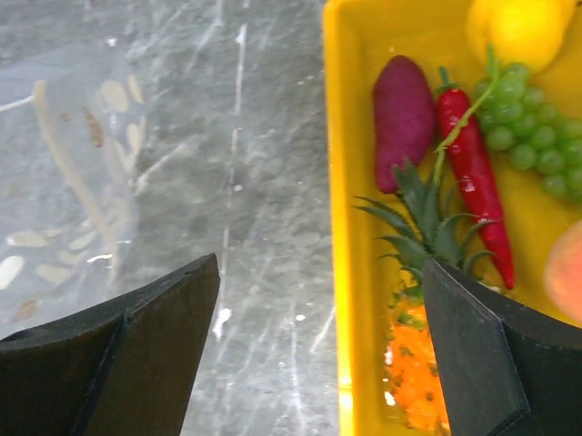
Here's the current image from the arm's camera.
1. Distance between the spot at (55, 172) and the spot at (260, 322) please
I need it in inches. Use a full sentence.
From the spot at (55, 172) to the spot at (260, 322) it is 12.8 in.
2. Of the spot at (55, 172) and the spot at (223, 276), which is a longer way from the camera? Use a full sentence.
Between the spot at (55, 172) and the spot at (223, 276), the one lying at greater depth is the spot at (55, 172).
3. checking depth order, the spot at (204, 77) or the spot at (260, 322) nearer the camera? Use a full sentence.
Of the spot at (204, 77) and the spot at (260, 322), the camera is closer to the spot at (260, 322).
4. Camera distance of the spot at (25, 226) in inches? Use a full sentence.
Looking through the camera, the spot at (25, 226) is about 20.4 in away.
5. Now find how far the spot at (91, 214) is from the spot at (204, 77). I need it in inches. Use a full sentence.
A straight line from the spot at (204, 77) to the spot at (91, 214) would be 8.0 in long.
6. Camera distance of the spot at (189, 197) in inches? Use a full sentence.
Looking through the camera, the spot at (189, 197) is about 16.9 in away.
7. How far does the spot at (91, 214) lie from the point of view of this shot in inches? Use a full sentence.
The camera sees the spot at (91, 214) at a depth of 18.8 in.
